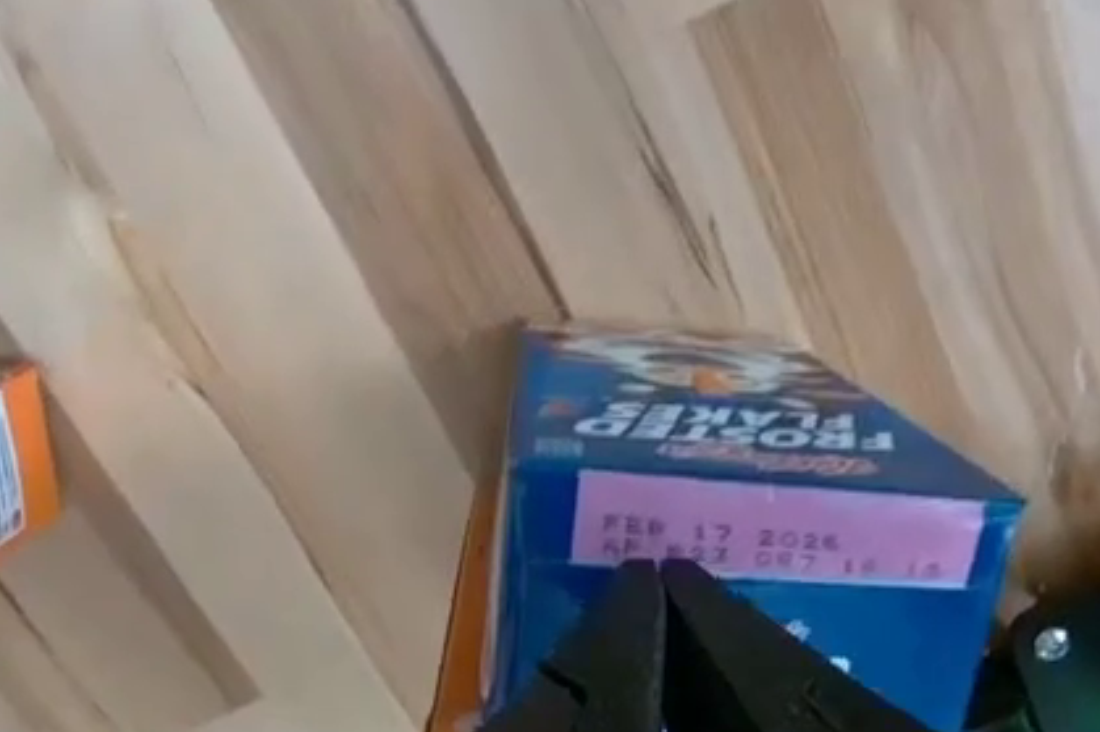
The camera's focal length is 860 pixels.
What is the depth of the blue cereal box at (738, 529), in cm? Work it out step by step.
True size ≈ 6.7 cm
Opposite edges: (501, 515), (1009, 545)
Size in the image = √((1009 − 501)² + (545 − 515)²) = 509 px
Depth = focal length × true size ÷ size in the image = 860 × 6.7 ÷ 509 = 11.3 cm
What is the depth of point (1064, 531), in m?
0.25
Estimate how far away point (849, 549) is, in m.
0.11
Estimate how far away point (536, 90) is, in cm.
20.8
